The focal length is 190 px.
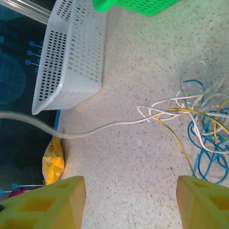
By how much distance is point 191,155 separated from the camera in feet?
0.697

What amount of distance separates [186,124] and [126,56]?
21.0 cm

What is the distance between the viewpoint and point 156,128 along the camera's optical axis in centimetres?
27.0

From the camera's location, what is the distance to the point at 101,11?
290 mm

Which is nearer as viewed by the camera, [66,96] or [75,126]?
[66,96]

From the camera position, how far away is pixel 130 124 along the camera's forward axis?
1.060 feet

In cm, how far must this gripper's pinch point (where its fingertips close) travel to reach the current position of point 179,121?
16.6

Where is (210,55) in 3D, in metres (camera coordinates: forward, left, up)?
(0.216, -0.116, 0.071)

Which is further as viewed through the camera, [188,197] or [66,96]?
[66,96]

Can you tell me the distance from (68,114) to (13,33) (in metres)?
0.371

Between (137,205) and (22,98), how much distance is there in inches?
23.30

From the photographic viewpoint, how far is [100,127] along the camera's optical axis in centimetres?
41.1

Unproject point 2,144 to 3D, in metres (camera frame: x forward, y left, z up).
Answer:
(0.658, 0.381, -0.102)

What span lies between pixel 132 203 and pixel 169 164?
0.095m

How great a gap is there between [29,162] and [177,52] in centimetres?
64.7

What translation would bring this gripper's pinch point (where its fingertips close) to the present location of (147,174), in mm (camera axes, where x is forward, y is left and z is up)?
(175, -39, -51)

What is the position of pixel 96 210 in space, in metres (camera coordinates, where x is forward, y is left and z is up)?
(0.360, 0.034, -0.187)

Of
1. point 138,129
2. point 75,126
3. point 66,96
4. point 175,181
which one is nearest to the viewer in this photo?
point 175,181

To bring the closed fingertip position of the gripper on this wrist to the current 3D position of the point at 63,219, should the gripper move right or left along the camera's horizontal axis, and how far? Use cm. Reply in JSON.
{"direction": "left", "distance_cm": 2.7}

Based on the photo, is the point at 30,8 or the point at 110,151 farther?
the point at 30,8

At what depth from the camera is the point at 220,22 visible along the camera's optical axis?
0.214m

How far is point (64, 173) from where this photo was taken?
536mm

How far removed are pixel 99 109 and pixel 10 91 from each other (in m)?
0.414

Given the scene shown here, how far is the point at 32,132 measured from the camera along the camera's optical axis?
0.708 metres

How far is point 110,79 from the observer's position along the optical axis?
415 mm

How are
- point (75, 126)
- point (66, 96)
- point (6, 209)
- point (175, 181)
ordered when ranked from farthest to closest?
point (75, 126)
point (66, 96)
point (175, 181)
point (6, 209)

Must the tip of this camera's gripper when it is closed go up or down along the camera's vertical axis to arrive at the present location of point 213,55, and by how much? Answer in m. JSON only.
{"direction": "up", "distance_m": 0.107}
